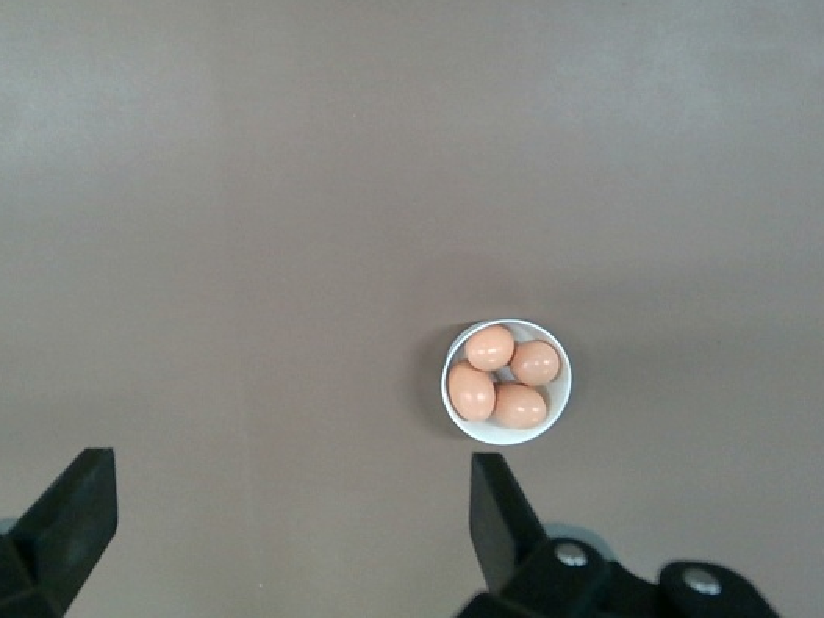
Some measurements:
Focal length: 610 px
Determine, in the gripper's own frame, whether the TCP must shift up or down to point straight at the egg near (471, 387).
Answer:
down
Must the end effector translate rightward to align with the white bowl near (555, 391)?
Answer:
yes
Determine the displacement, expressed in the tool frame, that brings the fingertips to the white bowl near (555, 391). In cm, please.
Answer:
right: 21.3 centimetres; down: 11.9 centimetres; forward: 37.4 centimetres
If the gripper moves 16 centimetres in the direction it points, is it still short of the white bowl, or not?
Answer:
yes
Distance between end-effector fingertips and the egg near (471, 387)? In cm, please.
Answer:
40.9 centimetres
